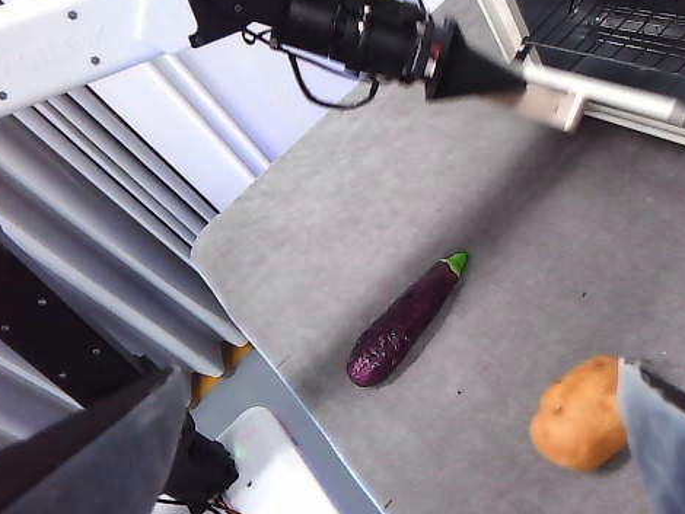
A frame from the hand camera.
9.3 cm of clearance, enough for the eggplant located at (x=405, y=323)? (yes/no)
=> Yes.
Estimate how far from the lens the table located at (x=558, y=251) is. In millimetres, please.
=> 625 mm.
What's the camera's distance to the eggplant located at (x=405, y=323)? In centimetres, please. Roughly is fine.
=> 62 cm.
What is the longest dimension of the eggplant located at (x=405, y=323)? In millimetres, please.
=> 172 mm.
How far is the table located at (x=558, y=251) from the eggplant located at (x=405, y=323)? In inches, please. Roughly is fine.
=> 6 in.
